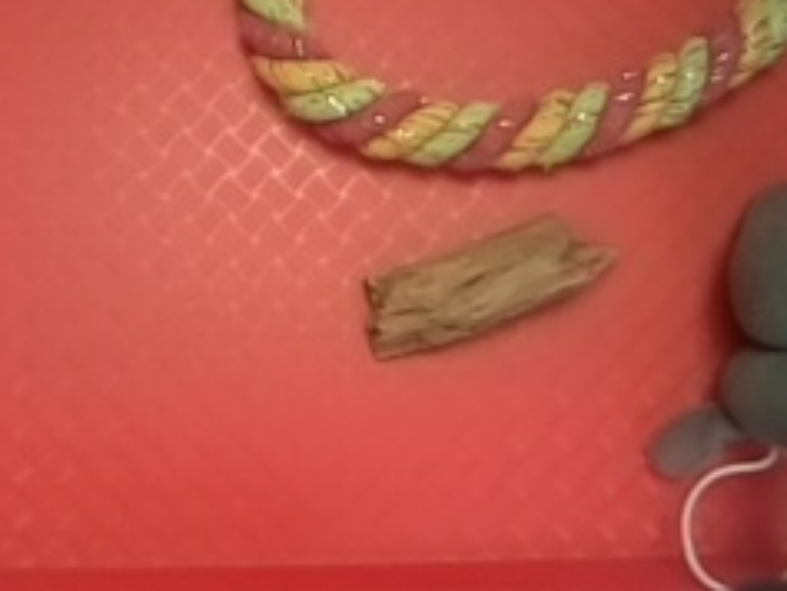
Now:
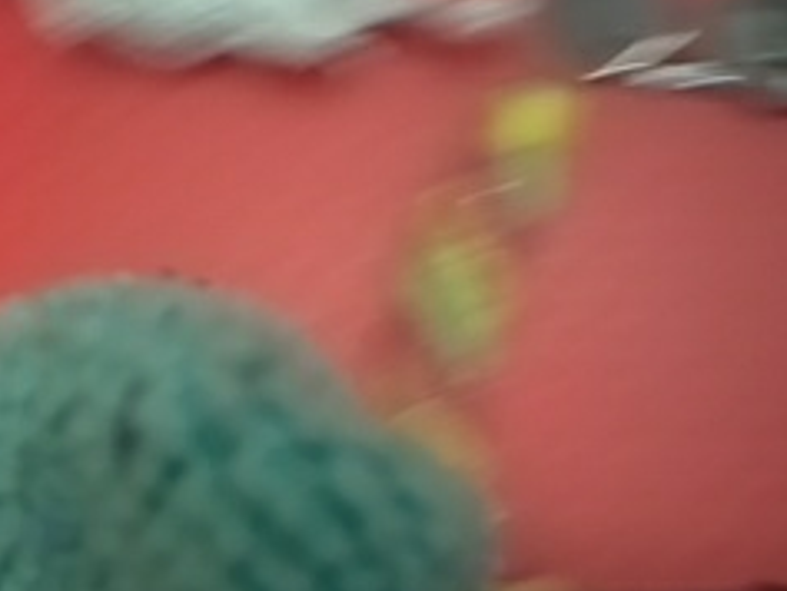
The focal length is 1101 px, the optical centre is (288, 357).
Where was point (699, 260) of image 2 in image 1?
out of view
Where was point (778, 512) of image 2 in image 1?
[504, 40]
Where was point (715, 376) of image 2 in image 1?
out of view
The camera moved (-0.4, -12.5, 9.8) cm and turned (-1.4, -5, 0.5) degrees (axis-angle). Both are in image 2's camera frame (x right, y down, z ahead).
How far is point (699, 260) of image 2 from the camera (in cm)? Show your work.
In image 1: out of view, so can't triangulate
Estimated depth ~ 20.2 cm
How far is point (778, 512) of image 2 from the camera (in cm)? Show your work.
In image 1: (504, 40)
Lens distortion: small
With the camera's turn undone = (504, 40) rotated by (1.4, 5, -0.5) degrees = (605, 1)
Shift in y = 1 - 512 = -511 px
Pixels from centre = 1 - 357 = -356 px
Depth = (focal length * move down - pixels from centre * move ahead) / shift = (1101 * (-12.5) - (-356) * 9.8) / (-511) = (-13762.5 - (-3488.8)) / (-511) = -10273.7 / (-511) = 20.1 cm
